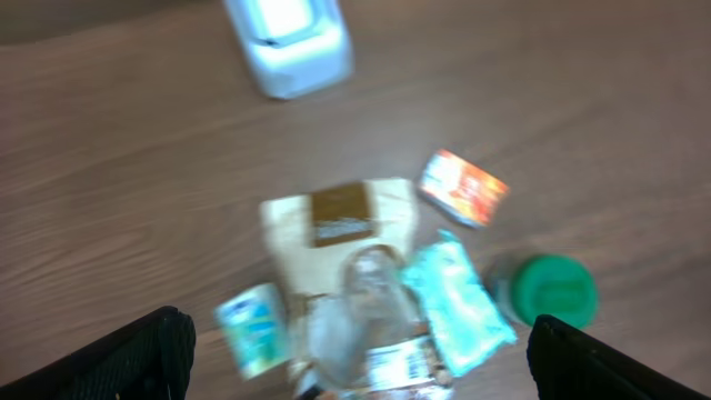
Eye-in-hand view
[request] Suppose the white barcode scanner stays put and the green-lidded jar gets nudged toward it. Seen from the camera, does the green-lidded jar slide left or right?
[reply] left
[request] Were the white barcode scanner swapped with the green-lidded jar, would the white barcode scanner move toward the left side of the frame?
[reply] no
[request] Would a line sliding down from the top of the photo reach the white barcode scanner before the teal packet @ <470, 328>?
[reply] yes
